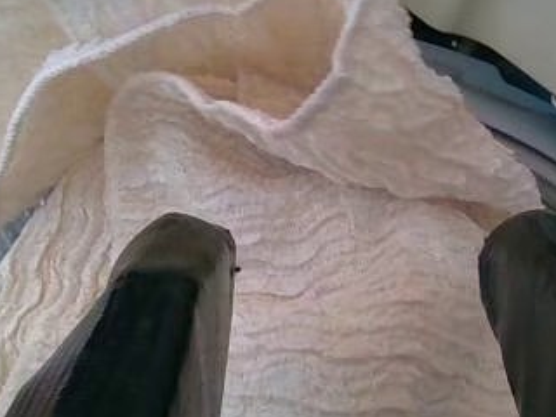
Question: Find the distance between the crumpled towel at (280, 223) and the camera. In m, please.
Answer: The depth is 0.137 m.

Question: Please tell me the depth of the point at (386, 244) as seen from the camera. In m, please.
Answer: I'd estimate 0.132 m.

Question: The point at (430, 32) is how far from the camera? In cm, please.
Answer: 48.5 cm, roughly.

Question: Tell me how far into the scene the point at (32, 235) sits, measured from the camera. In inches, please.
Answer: Depth: 5.7 in.

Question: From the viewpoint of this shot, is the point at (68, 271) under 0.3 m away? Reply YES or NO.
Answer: YES.

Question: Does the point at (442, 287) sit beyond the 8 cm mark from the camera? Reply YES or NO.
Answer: YES.

